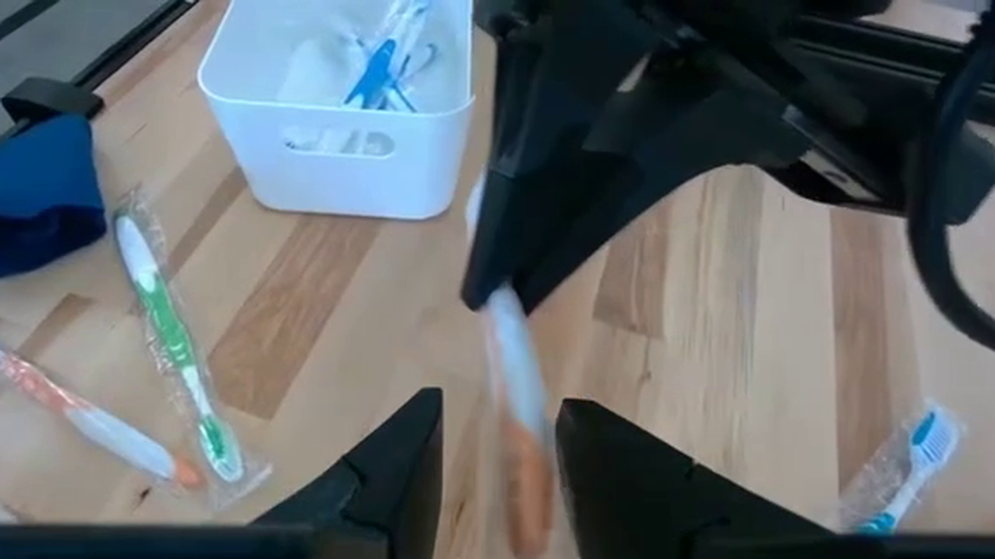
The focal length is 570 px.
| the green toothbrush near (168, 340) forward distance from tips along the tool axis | 16.4 centimeters. |
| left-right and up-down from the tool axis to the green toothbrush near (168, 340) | 15.1 centimeters left, 5.6 centimeters down. |
